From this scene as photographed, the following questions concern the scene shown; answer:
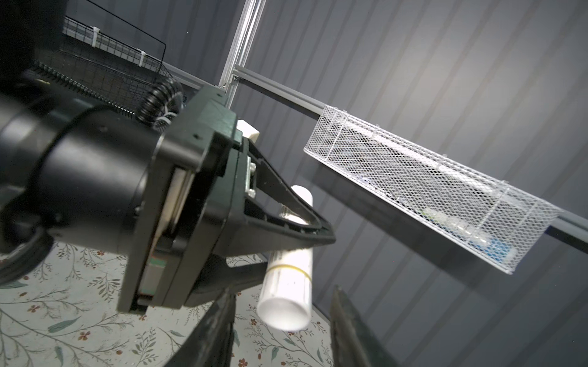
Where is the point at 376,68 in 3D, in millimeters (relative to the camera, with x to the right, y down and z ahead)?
(229, -255, 506)

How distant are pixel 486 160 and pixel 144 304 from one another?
563 mm

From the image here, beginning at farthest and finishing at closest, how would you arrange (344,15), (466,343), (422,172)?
(344,15) → (466,343) → (422,172)

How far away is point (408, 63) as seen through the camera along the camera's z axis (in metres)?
0.470

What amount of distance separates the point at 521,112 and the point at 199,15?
2.553ft

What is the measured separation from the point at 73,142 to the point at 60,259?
1.634ft

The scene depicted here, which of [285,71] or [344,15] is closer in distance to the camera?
[344,15]

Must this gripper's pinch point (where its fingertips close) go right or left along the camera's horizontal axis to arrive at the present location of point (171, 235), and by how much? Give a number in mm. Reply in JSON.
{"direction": "left", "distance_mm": 44}

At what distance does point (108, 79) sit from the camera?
1.522 ft

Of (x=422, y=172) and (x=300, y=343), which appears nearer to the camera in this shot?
(x=422, y=172)

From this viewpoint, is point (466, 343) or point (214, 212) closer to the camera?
point (214, 212)

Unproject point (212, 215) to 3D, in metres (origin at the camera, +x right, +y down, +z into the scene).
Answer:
(-0.025, 0.012, 0.072)

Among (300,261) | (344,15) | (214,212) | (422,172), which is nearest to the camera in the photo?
(214,212)

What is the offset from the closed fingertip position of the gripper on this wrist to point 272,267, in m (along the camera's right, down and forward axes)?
(-0.005, -0.009, 0.010)

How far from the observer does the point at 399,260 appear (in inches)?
19.10

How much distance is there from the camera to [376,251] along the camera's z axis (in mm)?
512

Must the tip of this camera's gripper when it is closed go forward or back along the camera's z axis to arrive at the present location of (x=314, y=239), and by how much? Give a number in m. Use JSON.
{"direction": "forward", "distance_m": 0.020}

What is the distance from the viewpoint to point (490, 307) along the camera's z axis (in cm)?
40.3

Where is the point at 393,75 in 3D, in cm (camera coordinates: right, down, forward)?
(26.0, -23.0, 48.7)

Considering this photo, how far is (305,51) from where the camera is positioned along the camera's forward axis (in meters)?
0.609

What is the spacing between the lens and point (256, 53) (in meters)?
0.707

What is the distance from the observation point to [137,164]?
80mm

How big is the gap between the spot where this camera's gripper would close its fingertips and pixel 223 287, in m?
0.031

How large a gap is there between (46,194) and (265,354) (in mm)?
466

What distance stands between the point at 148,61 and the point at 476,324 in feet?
3.040

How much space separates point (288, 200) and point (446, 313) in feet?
1.742

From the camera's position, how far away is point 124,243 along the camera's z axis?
8.3 cm
